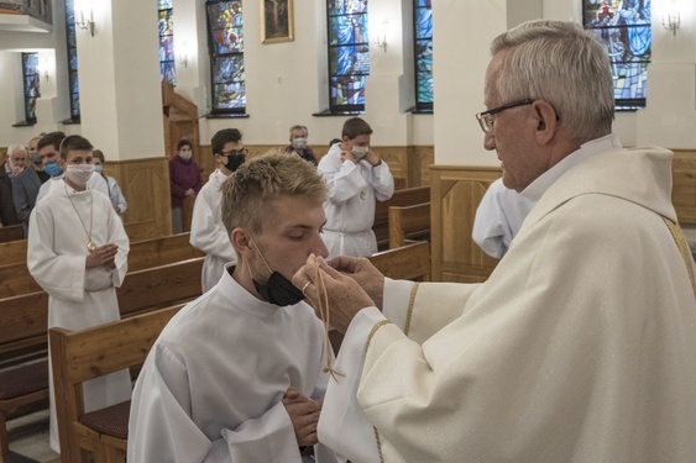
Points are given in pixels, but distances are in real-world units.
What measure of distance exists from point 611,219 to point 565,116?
27 cm

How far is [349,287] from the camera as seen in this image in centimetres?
204

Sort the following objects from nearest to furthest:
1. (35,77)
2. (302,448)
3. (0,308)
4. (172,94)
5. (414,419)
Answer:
(414,419)
(302,448)
(0,308)
(172,94)
(35,77)

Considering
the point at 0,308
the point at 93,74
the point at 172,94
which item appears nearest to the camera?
the point at 0,308

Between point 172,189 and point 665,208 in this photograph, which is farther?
point 172,189

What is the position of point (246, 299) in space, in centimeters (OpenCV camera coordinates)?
(-27, 18, 244)

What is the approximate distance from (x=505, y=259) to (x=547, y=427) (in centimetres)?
35

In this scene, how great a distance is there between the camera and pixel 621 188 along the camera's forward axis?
1808mm

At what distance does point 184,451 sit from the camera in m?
2.23

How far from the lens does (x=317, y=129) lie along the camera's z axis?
1633 centimetres

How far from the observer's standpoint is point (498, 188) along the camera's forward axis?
19.3 ft

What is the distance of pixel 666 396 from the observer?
1.69m

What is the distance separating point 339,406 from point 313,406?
0.41 m

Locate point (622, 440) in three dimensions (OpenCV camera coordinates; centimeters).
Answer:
(49, 37, 164)

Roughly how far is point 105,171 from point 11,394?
6.11m

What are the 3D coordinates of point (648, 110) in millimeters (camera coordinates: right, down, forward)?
(3984, -1607, 12246)

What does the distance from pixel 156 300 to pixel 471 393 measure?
4891 mm

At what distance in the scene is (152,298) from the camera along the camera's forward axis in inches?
247

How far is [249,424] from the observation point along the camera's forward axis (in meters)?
2.36

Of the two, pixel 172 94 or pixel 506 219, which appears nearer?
pixel 506 219

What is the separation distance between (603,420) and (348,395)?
55cm

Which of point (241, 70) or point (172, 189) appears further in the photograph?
point (241, 70)

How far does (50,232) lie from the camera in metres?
5.28
